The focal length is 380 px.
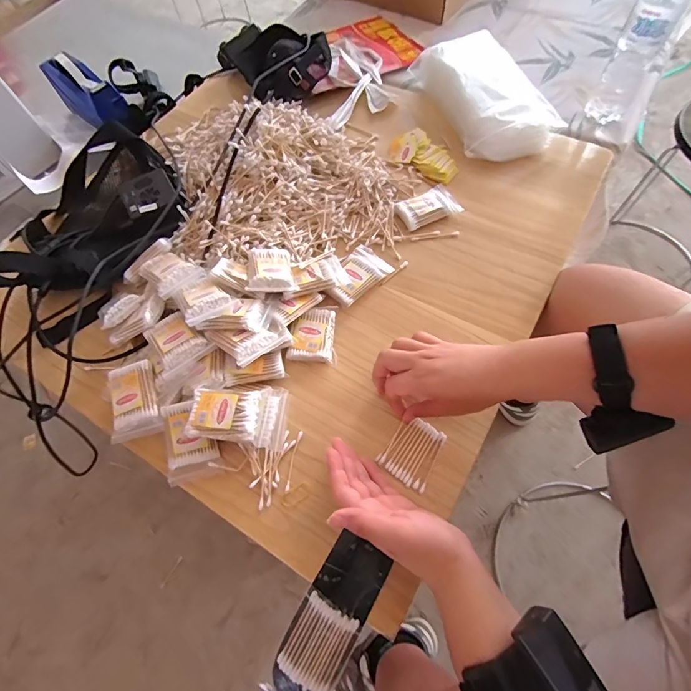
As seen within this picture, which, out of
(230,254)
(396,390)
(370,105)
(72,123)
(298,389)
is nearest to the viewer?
(396,390)

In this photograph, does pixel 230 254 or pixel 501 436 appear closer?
pixel 230 254

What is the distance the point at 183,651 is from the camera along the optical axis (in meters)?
0.80

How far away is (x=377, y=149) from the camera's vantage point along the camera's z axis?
2.155ft

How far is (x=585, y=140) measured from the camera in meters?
0.67

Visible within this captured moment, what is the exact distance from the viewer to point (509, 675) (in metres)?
0.28

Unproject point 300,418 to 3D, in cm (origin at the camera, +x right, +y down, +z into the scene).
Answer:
(-5.5, 9.0, 46.9)

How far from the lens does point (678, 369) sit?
312 millimetres

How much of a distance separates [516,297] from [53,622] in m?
1.17

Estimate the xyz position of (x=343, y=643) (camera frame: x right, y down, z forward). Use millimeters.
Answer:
(-2, 288, 370)

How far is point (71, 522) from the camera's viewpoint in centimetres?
93.5

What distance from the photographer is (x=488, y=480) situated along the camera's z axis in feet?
3.02

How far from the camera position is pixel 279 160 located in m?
0.58

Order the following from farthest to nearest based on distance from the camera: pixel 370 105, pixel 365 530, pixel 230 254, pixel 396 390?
pixel 370 105 > pixel 230 254 > pixel 396 390 > pixel 365 530

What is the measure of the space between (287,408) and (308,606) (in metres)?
0.21

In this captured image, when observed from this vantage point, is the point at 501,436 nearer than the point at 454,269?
No

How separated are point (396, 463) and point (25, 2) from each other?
101.34 inches

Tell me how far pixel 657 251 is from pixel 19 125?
5.259ft

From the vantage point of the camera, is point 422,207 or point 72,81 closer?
point 422,207

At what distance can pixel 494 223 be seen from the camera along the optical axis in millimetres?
593

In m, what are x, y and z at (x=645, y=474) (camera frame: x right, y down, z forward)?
(0.316, 0.137, 0.404)

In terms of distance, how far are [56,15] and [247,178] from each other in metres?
0.79

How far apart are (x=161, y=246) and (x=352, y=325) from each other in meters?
0.28
